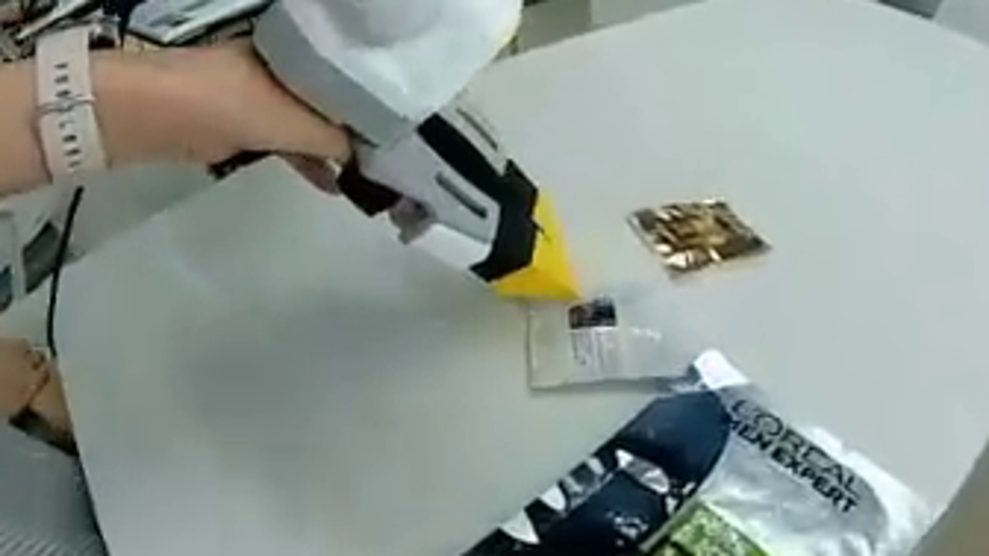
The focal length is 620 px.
If this photo were mirrored side-to-side, on which side of centre would the gold packet at (x=690, y=230) be: right or left?

left

Does the gold packet at (x=690, y=230) appear somewhere other than left of the photo's centre?

yes

